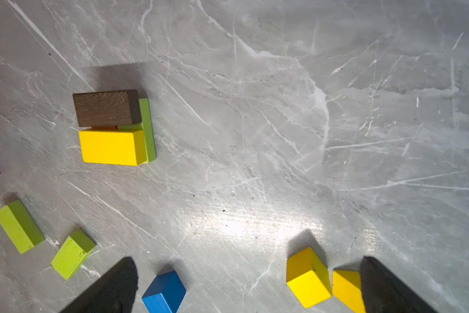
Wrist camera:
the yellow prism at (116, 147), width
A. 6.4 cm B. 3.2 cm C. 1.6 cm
B.
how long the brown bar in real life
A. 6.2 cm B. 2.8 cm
A.
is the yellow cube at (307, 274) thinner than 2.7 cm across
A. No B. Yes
A.
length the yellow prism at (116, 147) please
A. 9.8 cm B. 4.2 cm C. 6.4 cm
C.
